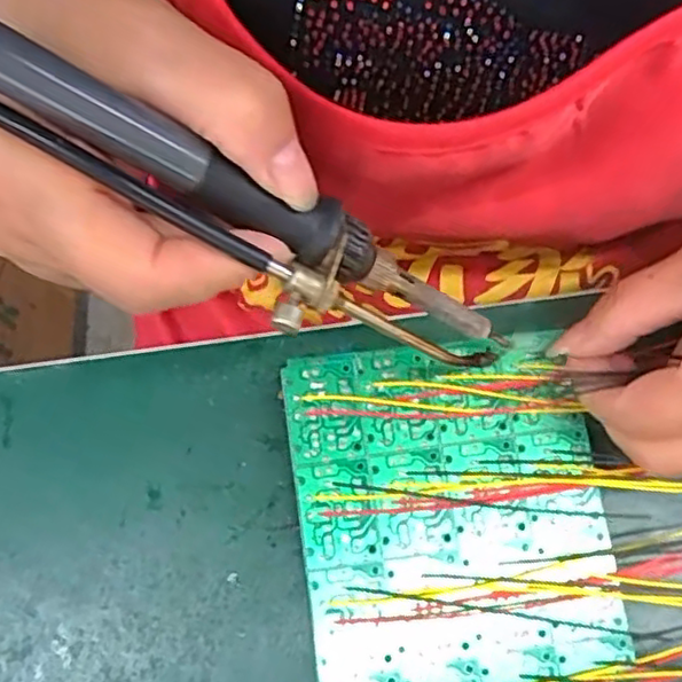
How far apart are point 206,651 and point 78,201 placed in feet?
0.56

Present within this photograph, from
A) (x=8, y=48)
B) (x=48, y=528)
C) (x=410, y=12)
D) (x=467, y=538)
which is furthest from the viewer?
(x=48, y=528)

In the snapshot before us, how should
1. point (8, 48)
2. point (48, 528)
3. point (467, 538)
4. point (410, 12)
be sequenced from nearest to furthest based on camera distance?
point (8, 48) < point (410, 12) < point (467, 538) < point (48, 528)

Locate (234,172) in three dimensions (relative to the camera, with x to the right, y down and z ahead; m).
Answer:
(-0.026, -0.042, 0.188)

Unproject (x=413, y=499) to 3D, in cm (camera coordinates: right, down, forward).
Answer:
(2.5, 5.5, 25.1)

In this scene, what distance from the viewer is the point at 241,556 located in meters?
0.27

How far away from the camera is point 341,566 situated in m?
0.25

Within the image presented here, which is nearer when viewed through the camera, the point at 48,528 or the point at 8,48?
the point at 8,48

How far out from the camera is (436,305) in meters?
0.23

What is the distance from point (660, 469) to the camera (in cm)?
22.5

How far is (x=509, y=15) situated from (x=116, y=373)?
0.620 feet

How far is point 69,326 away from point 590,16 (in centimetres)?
90.2

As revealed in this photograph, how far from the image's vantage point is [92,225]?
0.566ft

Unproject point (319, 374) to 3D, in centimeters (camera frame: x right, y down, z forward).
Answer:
(-0.7, 1.2, 26.3)

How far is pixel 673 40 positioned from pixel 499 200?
73 mm

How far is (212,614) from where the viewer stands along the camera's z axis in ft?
0.88

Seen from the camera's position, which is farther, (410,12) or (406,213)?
(406,213)

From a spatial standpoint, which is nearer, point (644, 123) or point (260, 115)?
point (260, 115)

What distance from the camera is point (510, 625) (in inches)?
9.47

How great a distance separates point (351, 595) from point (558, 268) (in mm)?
177

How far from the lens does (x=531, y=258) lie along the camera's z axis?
1.113 feet

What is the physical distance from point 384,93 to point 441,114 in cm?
2.3

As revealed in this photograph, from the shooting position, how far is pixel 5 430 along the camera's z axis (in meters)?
0.29
